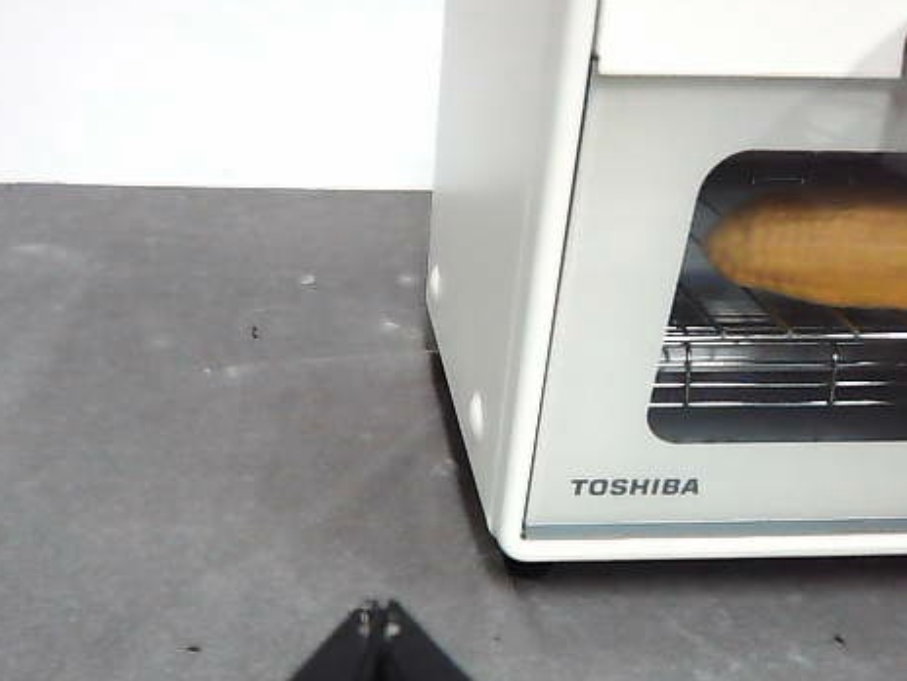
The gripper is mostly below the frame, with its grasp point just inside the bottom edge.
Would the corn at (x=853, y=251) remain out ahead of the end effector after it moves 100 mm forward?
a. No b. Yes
b.
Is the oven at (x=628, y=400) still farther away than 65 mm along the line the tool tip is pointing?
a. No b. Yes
b.
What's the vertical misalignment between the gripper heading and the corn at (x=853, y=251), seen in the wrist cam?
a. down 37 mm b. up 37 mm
b.
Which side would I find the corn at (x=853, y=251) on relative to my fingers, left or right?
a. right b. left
a.
